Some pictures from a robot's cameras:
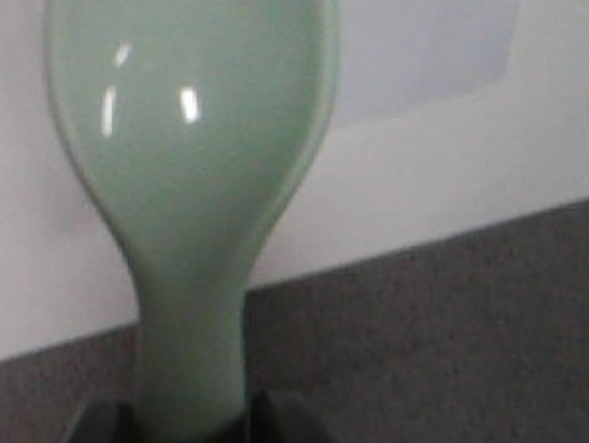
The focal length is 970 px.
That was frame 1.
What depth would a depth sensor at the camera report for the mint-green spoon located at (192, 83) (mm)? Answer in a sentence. I'd estimate 113 millimeters.
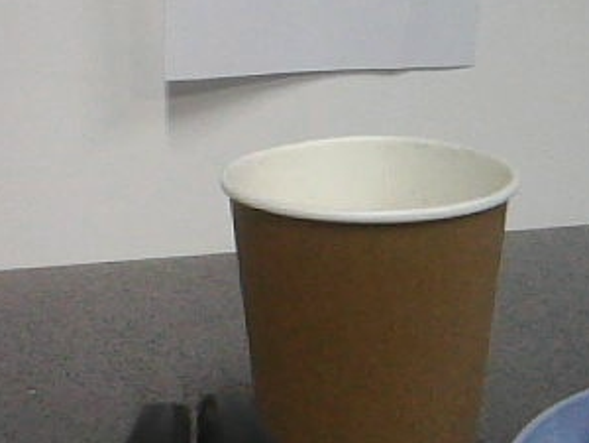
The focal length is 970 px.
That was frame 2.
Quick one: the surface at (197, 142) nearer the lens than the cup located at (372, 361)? no
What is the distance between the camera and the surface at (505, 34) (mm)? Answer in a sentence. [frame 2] The camera is 638 millimeters from the surface at (505, 34).
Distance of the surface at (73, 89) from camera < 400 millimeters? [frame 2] no
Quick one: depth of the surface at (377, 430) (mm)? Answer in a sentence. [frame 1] I'd estimate 507 millimeters.
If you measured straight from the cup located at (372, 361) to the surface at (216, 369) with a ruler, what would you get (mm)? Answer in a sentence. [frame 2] The distance is about 203 millimeters.
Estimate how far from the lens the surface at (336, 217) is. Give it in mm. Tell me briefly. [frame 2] About 252 millimeters from the camera.
